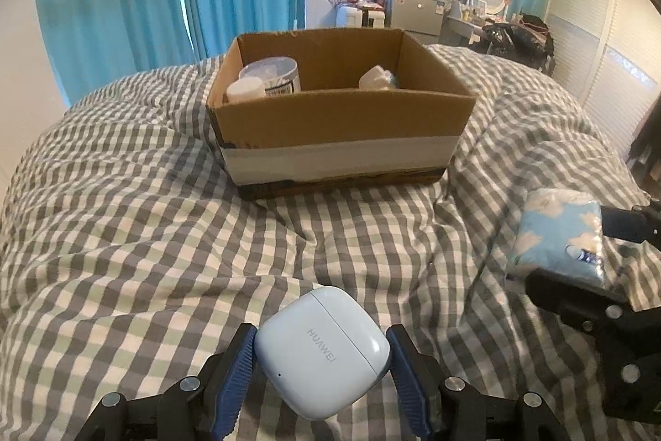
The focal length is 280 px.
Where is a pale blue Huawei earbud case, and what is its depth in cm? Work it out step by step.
Location: (320, 349)
Endpoints: (274, 388), (370, 316)
Apparent size = sqrt((370 - 274)^2 + (388 - 316)^2) = 120 px
Real size: about 4.6 cm
Distance from the camera = focal length * real size / apparent size = 280 * 4.6 / 120 = 10.7 cm
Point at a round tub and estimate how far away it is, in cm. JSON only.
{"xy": [275, 76], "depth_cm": 22.7}
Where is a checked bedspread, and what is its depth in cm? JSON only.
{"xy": [126, 243], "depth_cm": 15.0}
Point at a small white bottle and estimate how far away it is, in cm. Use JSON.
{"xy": [245, 88], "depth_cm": 19.8}
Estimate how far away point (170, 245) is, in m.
0.162
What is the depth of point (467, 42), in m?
1.385
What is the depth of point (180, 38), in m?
1.361
